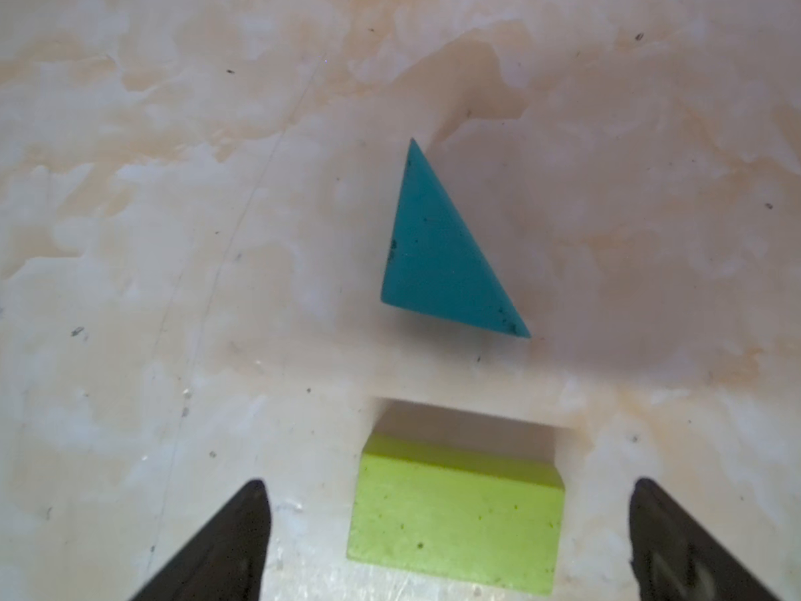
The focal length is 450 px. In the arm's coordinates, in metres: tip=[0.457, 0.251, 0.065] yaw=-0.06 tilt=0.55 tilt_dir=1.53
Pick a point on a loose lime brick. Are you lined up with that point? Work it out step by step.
Loose lime brick: at (457, 513)
Spot straight below the gripper: (446, 450)
Error right in the picture ≈ 0.004 m
Error up in the picture ≈ -0.015 m
Picture right, in the arm's axes = (cos(yaw), sin(yaw)) = (cos(-0.06), sin(-0.06)) = (0.998, -0.060)
Picture up, in the arm's axes = (-sin(yaw), cos(yaw)) = (0.060, 0.998)
Move = error right × picture right + error up × picture up = 0.004 × (0.998, -0.060) + (-0.015) × (0.060, 0.998) = (0.003, -0.015) m
Target = tip + move = (0.457, 0.251) + (0.003, -0.015) = (0.460, 0.236) m
Length of the move = √(0.003² + (-0.015)²) = 0.015 m
Lined up (within 0.02 m)? 0.015 < 0.02, so yes
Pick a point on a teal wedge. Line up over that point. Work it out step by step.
Teal wedge: at (439, 250)
Spot straight below the gripper: (446, 450)
Error right in the picture ≈ -0.001 m
Error up in the picture ≈ 0.054 m
Picture right, in the arm's axes = (cos(yaw), sin(yaw)) = (cos(-0.06), sin(-0.06)) = (0.998, -0.060)
Picture up, in the arm's axes = (-sin(yaw), cos(yaw)) = (0.060, 0.998)
Move = error right × picture right + error up × picture up = -0.001 × (0.998, -0.060) + 0.054 × (0.060, 0.998) = (0.002, 0.054) m
Target = tip + move = (0.457, 0.251) + (0.002, 0.054) = (0.459, 0.305) m
Length of the move = √(0.002² + 0.054²) = 0.054 m
Lined up before moving (within 0.02 m)? 0.054 ≥ 0.02, so no
